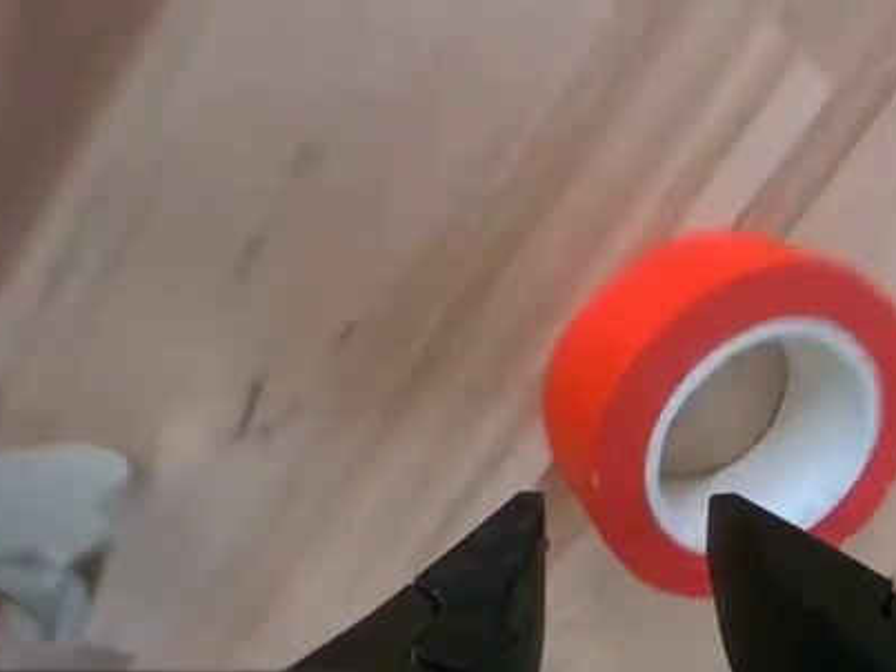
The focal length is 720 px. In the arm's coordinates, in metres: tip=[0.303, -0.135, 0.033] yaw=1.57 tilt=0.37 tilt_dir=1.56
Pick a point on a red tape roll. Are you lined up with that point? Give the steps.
Red tape roll: pixel (734, 412)
Going straight down, the gripper lands at: (597, 503)
Error right in the image: about 0.041 m
Error up in the image: about 0.002 m
Image right, in the arm's axes = (cos(yaw), sin(yaw)) = (cos(1.57), sin(1.57)) = (0.001, 1.000)
Image up, in the arm's axes = (-sin(yaw), cos(yaw)) = (-1.000, 0.001)
Move = error right * image right + error up * image up = 0.041 * (0.001, 1.000) + 0.002 * (-1.000, 0.001) = (-0.002, 0.041) m
Target = tip + move = (0.303, -0.135) + (-0.002, 0.041) = (0.301, -0.094) m
Distance to move = sqrt((-0.002)^2 + 0.041^2) = 0.041 m
Lined up (within 0.02 m)? 0.041 >= 0.02, so no
